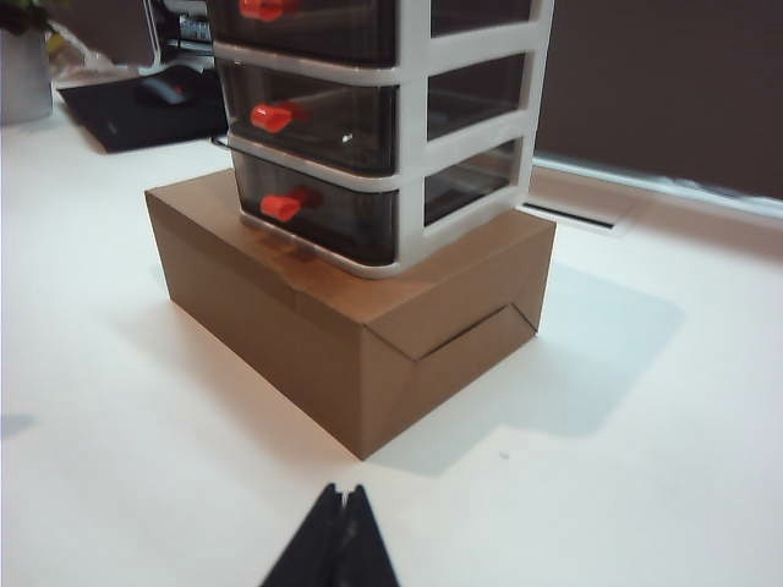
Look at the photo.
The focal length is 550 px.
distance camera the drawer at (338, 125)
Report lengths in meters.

It's 0.278 meters away.

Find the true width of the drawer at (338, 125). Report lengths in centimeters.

4.0 centimeters

